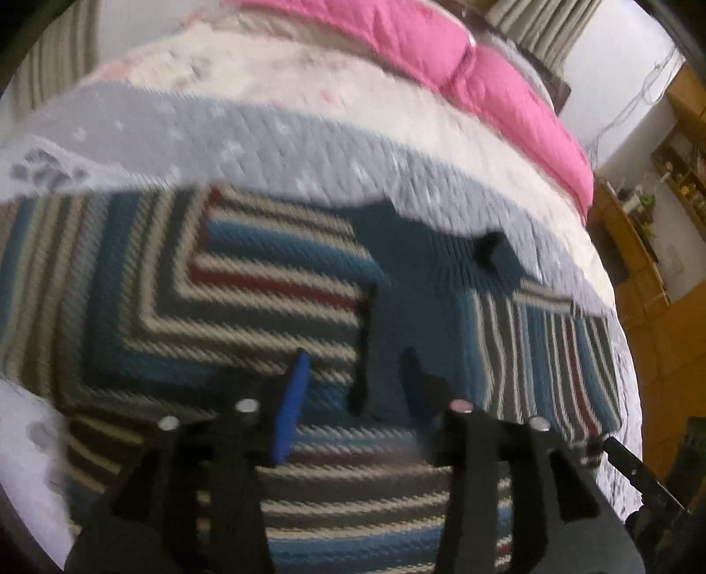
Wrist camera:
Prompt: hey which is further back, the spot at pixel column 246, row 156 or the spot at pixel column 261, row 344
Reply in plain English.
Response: Measured from the camera, the farther of the spot at pixel column 246, row 156 and the spot at pixel column 261, row 344 is the spot at pixel column 246, row 156.

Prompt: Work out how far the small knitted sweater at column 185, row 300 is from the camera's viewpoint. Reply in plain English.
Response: The small knitted sweater at column 185, row 300 has a depth from the camera of 14 centimeters.

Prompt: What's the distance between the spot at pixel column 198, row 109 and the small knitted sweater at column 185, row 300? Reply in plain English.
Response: Straight-line distance, the spot at pixel column 198, row 109 to the small knitted sweater at column 185, row 300: 24 centimeters.

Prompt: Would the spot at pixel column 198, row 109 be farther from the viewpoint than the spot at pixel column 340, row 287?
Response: Yes.

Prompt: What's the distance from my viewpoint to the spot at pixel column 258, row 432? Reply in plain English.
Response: From the viewpoint of this photo, the spot at pixel column 258, row 432 is 7 centimeters away.

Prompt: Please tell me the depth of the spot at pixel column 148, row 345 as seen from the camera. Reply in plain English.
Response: The spot at pixel column 148, row 345 appears at a camera distance of 12 centimeters.

